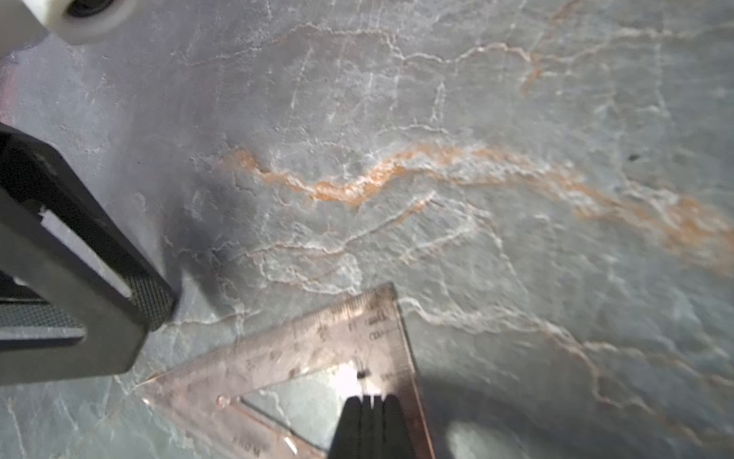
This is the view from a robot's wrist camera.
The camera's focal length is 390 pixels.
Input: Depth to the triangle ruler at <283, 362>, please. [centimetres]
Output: 12.4 cm or so.
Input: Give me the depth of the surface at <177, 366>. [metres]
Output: 0.150 m or so.
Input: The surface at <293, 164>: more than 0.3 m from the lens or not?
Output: nope
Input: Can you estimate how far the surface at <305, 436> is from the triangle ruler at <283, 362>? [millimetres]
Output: About 21 mm apart.
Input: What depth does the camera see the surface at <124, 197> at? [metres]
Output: About 0.187 m from the camera.
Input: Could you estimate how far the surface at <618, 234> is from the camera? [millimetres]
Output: 83 mm from the camera.
